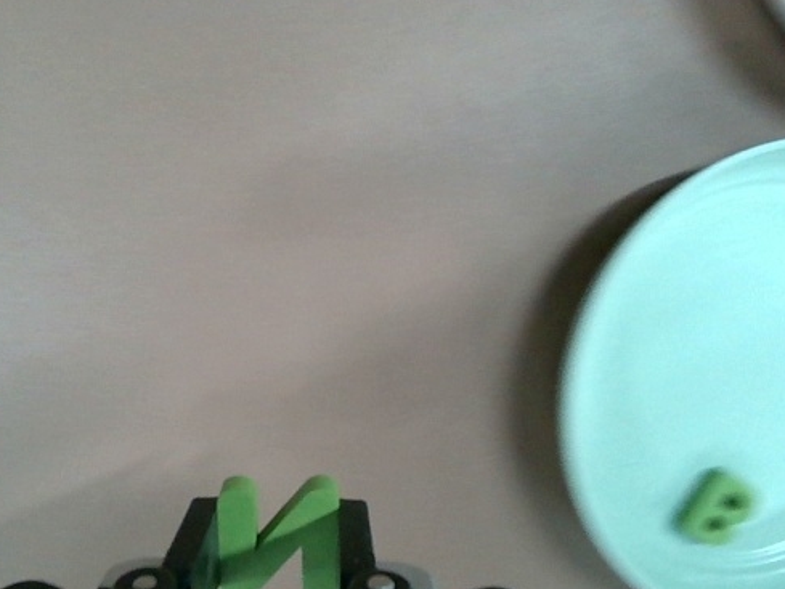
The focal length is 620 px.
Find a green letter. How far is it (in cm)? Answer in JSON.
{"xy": [713, 506], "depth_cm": 25.9}
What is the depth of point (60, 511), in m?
0.234
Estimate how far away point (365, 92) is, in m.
0.231
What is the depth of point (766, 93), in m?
0.252
